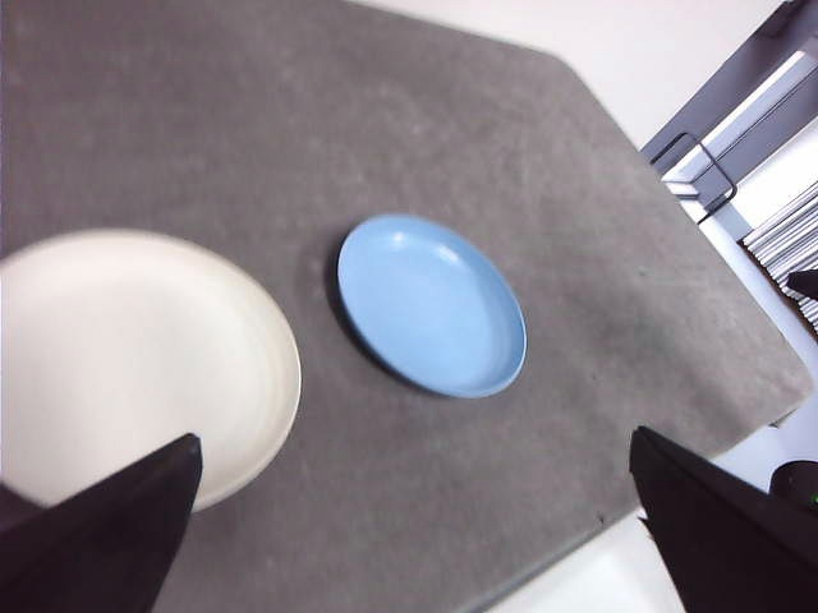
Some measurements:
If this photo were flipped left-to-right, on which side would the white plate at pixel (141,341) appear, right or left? Right.
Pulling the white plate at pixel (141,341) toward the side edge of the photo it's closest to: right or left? Left.
